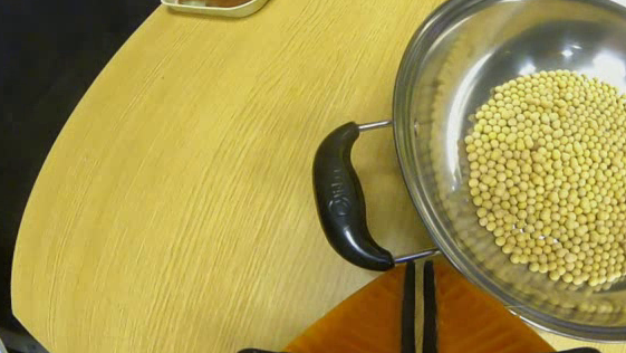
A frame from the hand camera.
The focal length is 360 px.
How much distance separates the camera from point 219,6 (mm)?
324

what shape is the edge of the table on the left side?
it's curved, like a rounded arc.

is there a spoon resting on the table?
no, there isn't

camera to the wooden table near 186,180 distance pls
Measure in mm.
266

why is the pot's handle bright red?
it's not red, it's black

What is the depth value of the pot near 584,153 (mm)?
193

